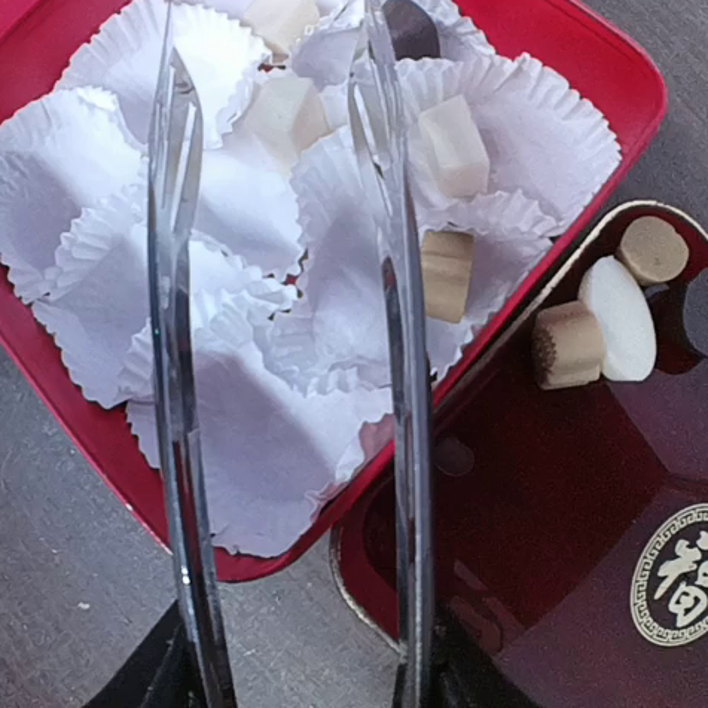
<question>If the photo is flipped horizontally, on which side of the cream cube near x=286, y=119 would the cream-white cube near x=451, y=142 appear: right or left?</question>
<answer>left</answer>
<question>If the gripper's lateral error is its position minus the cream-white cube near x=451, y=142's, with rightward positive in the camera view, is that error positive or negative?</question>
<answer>negative</answer>
